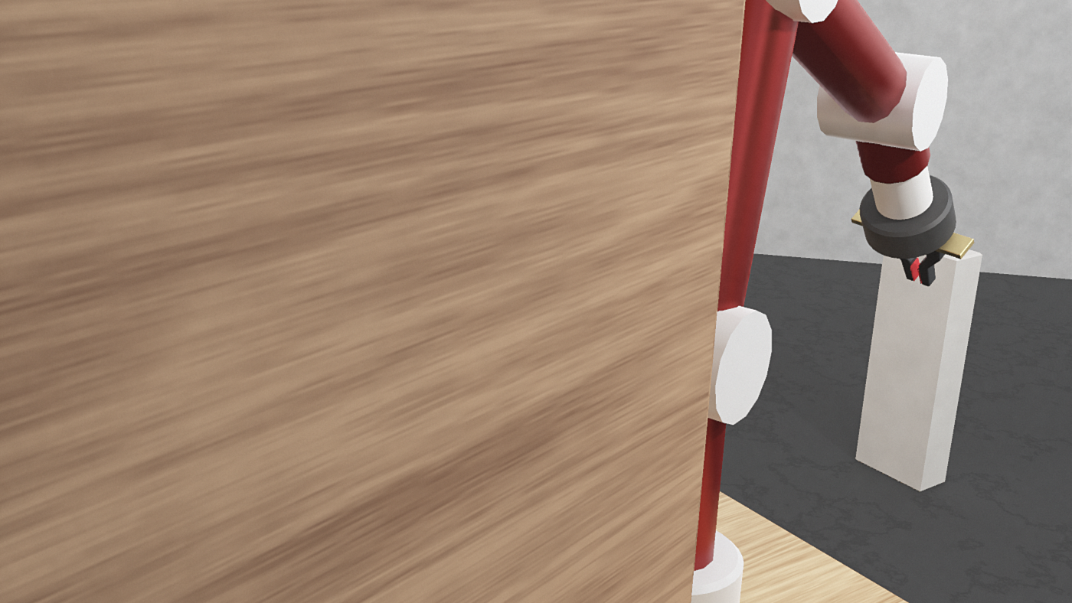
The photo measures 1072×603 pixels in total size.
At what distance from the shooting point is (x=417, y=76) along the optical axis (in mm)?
397

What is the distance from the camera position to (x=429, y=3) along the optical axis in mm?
394

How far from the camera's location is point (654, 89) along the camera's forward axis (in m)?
0.511

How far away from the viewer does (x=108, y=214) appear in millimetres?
319

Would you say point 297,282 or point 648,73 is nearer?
point 297,282

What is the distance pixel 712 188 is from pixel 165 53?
1.016ft

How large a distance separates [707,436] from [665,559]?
15.5 cm

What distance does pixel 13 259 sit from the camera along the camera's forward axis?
30.1 cm

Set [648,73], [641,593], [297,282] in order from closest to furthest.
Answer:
[297,282] → [648,73] → [641,593]

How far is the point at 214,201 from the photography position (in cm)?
34.5

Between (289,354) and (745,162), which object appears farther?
(745,162)

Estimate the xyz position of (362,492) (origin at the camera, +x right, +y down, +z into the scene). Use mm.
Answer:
(-61, 68, 425)

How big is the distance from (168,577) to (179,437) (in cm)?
4.5

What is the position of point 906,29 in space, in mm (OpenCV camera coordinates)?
(1098, -806, 3551)

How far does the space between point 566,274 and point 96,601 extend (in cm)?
22.4

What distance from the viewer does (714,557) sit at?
2.674 ft

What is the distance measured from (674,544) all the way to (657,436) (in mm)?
75

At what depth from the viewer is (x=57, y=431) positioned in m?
0.322

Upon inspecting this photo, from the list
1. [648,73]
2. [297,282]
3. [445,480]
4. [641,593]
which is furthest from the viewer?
[641,593]

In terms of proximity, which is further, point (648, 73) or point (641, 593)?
point (641, 593)

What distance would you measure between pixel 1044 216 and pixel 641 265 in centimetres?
347.5

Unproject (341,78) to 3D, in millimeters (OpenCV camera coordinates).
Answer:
(-60, -69, 371)

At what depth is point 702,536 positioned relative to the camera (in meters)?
0.791
